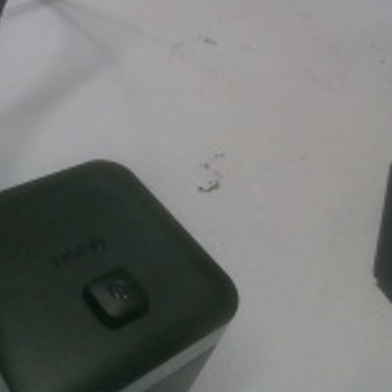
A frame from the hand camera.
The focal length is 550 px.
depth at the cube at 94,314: 12.0 centimetres
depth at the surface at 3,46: 27.8 centimetres
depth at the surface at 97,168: 15.3 centimetres
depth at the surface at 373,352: 21.4 centimetres
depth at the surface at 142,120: 26.8 centimetres
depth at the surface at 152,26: 33.4 centimetres
